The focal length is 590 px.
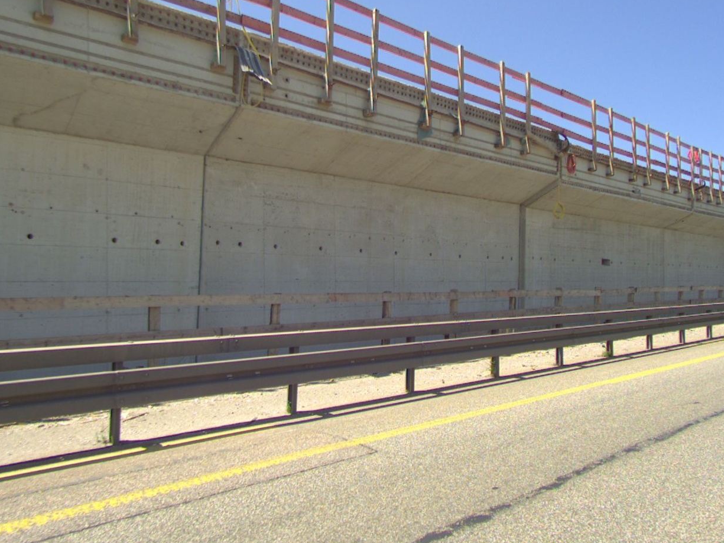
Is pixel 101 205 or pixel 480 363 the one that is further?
pixel 480 363

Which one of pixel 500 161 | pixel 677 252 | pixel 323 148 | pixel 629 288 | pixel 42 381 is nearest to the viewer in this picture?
pixel 42 381

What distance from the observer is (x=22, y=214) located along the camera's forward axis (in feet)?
26.1

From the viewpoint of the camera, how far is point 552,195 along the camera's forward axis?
16735 millimetres

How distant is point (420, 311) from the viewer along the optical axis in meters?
13.7

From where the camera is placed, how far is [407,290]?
13437 millimetres

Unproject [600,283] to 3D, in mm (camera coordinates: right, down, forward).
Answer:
(7699, 391, 19615)

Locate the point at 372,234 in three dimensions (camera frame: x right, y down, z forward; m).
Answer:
(0.20, -0.76, 12.68)

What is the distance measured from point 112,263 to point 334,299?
3.58 m

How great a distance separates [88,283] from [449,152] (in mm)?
7807

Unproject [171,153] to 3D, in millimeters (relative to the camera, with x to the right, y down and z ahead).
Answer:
(-3158, -1876, 9539)

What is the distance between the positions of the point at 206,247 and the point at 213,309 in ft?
3.42

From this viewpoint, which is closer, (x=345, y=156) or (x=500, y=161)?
(x=345, y=156)

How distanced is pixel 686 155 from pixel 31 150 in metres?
21.6

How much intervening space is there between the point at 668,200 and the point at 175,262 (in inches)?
707

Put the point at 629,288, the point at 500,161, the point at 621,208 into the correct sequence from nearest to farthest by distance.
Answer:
the point at 500,161, the point at 629,288, the point at 621,208

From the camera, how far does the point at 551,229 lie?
57.7 ft

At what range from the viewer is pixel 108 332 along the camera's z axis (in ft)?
28.6

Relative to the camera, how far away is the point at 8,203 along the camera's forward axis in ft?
25.6

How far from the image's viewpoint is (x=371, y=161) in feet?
39.5

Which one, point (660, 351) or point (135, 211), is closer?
point (135, 211)

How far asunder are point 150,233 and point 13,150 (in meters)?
2.23

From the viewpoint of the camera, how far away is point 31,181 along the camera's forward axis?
8.03m
